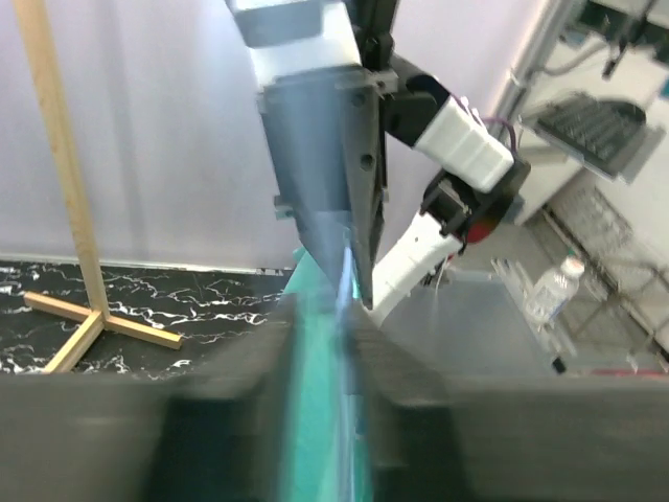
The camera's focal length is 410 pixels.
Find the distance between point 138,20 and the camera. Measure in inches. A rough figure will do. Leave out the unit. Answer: 22
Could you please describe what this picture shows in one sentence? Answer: A black and white robot arm is seen near a black marbled surface with a wooden stand on it, with a teal item below the arm, a clear bottle and a keyboard off to the right, and the lower part of the image blurred.
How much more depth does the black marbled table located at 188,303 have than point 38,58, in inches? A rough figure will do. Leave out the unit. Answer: 14
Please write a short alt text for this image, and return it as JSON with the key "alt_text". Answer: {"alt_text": "Black and white robot arm beside a black marbled surface with a wooden stand"}
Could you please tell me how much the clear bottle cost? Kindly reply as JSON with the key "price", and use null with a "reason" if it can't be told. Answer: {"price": null, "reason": "The photo does not show what the bottle cost."}
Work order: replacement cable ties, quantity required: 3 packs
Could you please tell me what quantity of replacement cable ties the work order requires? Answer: 3 packs
